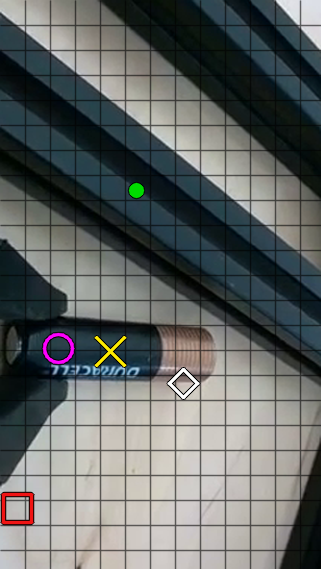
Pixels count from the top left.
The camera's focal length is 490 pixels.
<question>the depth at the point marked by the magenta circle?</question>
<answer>93 millimetres.</answer>
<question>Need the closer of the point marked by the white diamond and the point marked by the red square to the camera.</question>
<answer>The point marked by the red square.</answer>
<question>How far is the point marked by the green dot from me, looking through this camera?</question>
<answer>97 millimetres.</answer>
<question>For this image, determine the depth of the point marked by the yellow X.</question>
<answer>98 millimetres.</answer>
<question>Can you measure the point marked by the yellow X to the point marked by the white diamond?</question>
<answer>25 millimetres.</answer>
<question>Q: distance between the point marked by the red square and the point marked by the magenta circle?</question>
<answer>34 millimetres.</answer>
